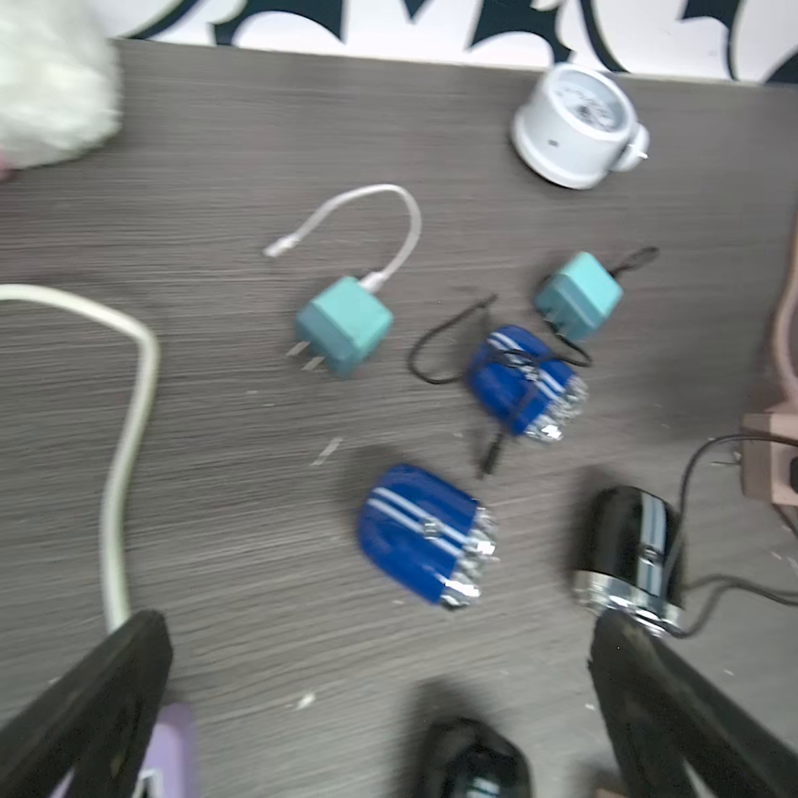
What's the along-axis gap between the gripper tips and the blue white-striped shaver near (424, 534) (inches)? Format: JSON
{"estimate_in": 4}
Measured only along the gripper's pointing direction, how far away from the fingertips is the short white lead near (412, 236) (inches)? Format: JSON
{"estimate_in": 11}
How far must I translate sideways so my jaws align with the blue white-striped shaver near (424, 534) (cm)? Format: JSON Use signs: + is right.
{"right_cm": 3}
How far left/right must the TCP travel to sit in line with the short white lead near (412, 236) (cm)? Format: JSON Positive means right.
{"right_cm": 3}
